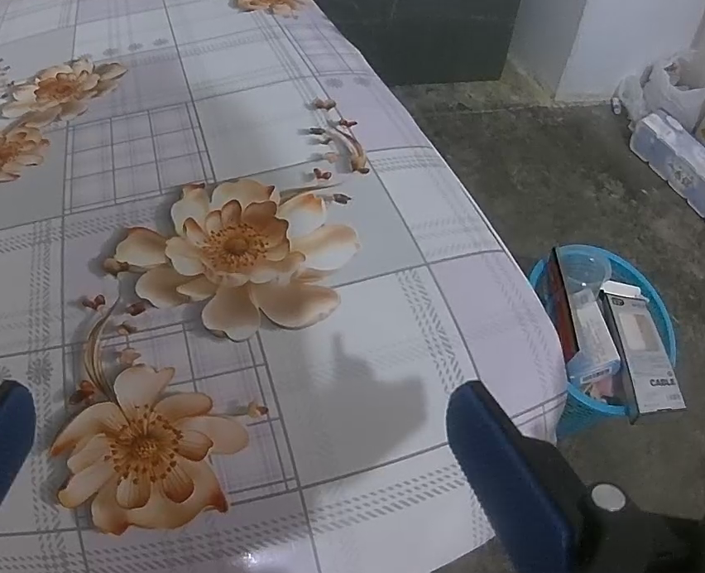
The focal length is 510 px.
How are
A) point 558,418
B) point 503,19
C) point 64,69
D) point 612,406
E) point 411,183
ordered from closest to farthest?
point 558,418 → point 411,183 → point 64,69 → point 612,406 → point 503,19

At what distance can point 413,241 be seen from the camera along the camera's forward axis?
0.932 ft

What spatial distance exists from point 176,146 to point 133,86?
9.2 cm

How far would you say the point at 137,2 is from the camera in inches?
17.78

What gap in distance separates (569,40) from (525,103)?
21.7 centimetres

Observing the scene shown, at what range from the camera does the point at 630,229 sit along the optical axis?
3.386 feet

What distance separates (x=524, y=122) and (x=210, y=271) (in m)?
1.147

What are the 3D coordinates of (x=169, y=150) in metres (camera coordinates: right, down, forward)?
(-0.119, -0.090, 0.311)

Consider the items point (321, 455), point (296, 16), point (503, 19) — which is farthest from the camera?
point (503, 19)

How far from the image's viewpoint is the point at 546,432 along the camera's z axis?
0.246 metres

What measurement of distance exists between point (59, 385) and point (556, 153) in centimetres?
118.8

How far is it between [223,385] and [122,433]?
5.1cm

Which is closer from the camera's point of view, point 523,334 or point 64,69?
point 523,334

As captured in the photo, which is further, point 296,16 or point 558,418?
point 296,16

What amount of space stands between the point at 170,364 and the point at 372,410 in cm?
9.6

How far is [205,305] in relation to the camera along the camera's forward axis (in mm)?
246

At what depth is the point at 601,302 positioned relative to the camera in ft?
2.093

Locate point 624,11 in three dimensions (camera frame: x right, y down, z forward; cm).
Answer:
(78.1, -69.2, 108.8)

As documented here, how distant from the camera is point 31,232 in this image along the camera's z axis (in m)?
0.260

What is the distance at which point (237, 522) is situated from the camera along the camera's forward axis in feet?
0.631

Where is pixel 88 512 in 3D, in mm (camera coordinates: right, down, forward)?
(-106, 99, 181)

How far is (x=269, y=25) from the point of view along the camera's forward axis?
422 millimetres

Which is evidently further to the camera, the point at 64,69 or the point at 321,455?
the point at 64,69
